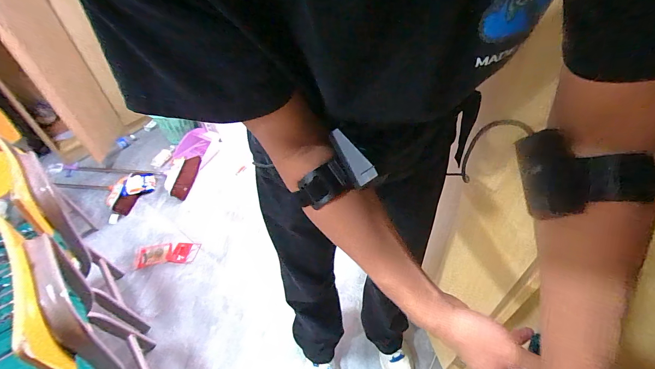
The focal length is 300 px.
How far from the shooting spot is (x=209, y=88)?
0.261 metres

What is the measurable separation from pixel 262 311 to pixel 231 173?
2.531ft

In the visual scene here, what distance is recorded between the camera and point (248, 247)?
140.7 cm

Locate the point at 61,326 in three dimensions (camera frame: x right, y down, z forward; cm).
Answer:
(-47.1, 25.1, 53.7)

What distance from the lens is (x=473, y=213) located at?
0.626 metres

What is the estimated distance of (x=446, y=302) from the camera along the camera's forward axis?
1.018 ft

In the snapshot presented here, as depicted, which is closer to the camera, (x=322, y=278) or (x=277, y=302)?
(x=322, y=278)

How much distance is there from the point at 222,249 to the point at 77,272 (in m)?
0.542

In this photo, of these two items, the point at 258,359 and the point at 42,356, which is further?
the point at 258,359

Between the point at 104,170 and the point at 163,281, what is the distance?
77.9 centimetres

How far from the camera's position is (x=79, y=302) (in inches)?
31.66

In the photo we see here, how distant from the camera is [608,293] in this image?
0.741 ft

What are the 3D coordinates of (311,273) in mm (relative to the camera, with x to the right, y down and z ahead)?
(-38, 219, 748)

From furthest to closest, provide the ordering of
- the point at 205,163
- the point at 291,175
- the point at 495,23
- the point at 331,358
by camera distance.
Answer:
the point at 205,163 > the point at 331,358 > the point at 291,175 > the point at 495,23

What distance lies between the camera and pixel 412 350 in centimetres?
104.2

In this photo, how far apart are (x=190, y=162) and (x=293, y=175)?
1.540m

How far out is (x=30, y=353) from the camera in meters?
0.456

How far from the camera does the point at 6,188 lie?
1.323 m

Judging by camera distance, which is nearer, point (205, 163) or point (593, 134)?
point (593, 134)

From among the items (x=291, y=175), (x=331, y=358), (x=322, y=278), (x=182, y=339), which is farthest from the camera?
(x=182, y=339)

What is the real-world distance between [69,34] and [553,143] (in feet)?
6.942

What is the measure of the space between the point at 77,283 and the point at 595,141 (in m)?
1.170

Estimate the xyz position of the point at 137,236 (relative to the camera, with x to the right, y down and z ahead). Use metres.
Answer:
(-0.872, 0.240, 1.391)
